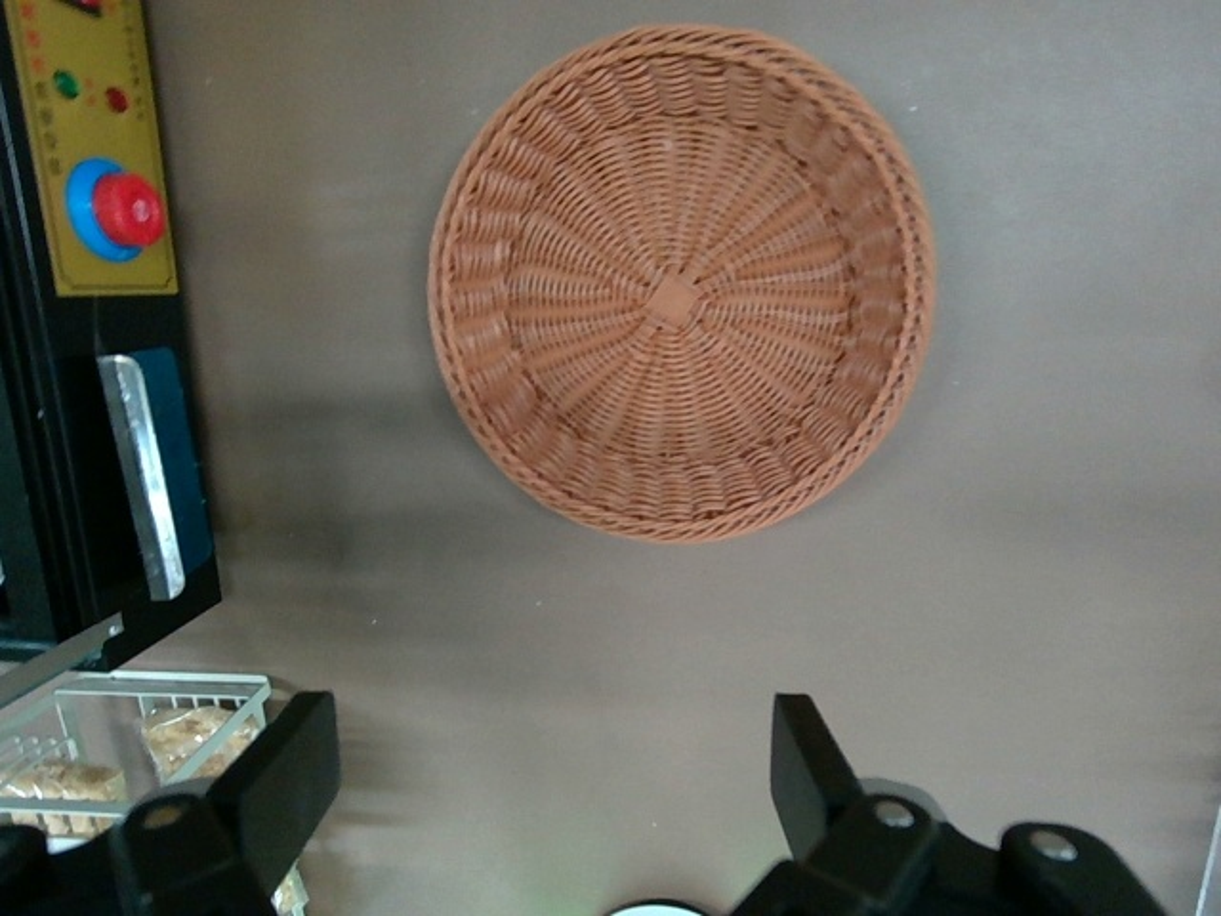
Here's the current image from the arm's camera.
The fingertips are 35.6 centimetres off the table.
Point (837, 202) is 1.7 centimetres above the table.
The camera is 49.5 centimetres above the table.
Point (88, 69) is 6.9 centimetres above the table.
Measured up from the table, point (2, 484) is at 15.5 centimetres.
